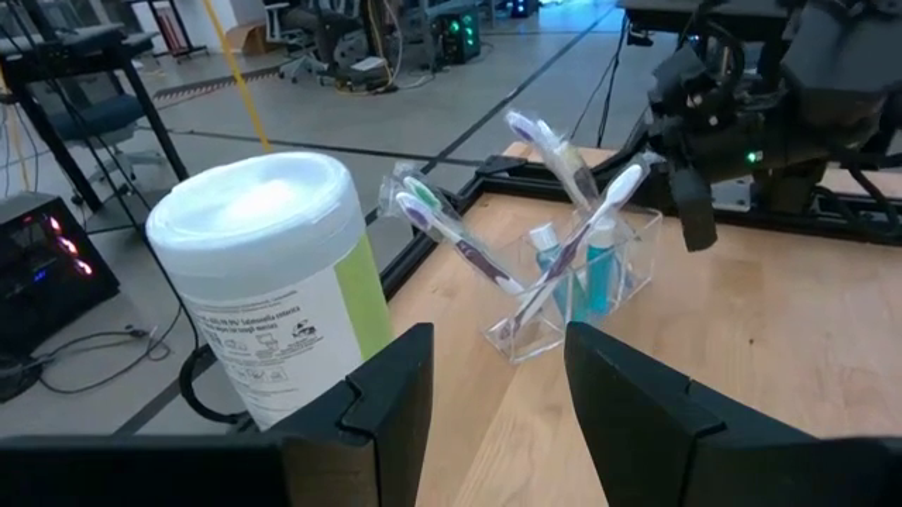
In the approach direction, what's the distance between the fingertips and the canister? 10.0 cm forward.
Side of the canister with respect to the end effector: left or right? For the canister, it's left.
